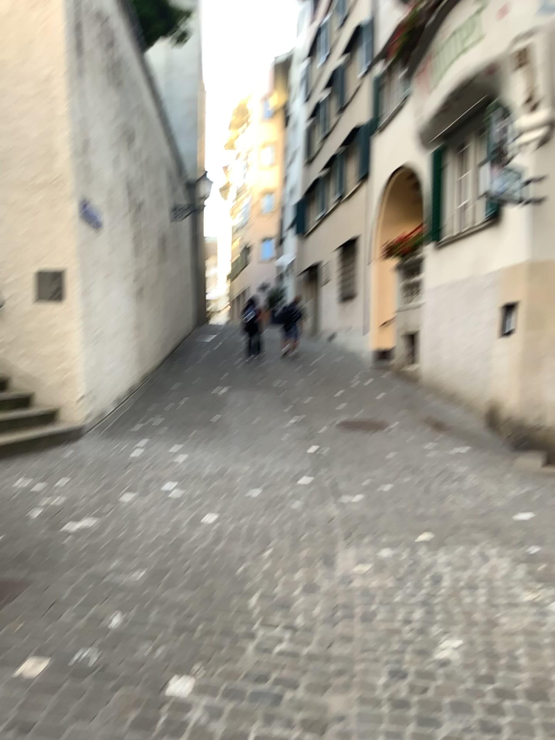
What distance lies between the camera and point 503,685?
2.35 meters

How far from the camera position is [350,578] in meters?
3.37

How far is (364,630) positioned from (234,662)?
653 millimetres

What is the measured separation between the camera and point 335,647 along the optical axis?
104 inches

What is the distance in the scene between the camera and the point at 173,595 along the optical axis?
9.94ft

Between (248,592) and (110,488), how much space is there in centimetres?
213

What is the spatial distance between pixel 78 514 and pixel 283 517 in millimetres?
1408

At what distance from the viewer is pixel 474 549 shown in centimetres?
375

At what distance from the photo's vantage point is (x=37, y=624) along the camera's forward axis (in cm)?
268

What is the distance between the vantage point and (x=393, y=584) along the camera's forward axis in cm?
332

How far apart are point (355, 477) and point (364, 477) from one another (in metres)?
0.07

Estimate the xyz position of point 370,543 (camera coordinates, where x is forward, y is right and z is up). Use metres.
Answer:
(3.84, 0.59, -1.14)

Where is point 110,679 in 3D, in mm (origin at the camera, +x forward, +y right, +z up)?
(2299, -624, -1189)

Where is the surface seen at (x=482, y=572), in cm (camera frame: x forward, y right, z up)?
(344, 116, -118)

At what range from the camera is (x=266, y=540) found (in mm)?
3824

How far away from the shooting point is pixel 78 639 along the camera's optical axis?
257 cm
